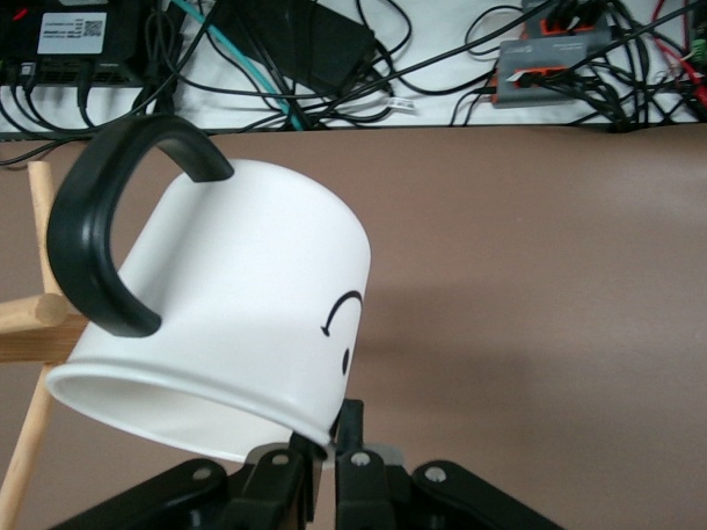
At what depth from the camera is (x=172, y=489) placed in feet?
0.339

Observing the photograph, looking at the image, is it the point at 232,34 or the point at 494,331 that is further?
the point at 232,34

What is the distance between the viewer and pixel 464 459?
43.4 centimetres

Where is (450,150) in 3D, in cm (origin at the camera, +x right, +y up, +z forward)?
(10.9, 12.8, 50.3)

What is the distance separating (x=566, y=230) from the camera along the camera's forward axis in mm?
478

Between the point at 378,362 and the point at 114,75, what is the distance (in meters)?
0.445

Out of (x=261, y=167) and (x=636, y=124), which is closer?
(x=261, y=167)

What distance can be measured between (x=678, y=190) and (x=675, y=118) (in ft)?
0.291

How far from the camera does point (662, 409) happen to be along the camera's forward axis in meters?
0.435

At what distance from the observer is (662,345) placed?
0.448 metres

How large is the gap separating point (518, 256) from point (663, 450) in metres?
0.233

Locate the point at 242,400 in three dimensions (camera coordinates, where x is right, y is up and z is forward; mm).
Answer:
(-29, -36, 117)

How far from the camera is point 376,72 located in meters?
0.519

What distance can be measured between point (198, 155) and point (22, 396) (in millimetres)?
473

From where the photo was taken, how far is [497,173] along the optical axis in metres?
0.495

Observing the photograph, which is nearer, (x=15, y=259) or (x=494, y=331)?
(x=494, y=331)

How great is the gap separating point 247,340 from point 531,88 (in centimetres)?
48.0

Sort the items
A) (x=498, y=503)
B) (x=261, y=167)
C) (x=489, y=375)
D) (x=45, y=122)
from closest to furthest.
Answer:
1. (x=498, y=503)
2. (x=261, y=167)
3. (x=489, y=375)
4. (x=45, y=122)

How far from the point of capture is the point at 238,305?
5.02 inches

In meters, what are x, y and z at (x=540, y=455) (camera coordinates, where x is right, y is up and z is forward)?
(0.183, -0.186, 0.431)

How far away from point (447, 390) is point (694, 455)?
244 millimetres

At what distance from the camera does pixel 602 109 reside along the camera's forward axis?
1.521 ft

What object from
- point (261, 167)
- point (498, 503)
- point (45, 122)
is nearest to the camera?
point (498, 503)
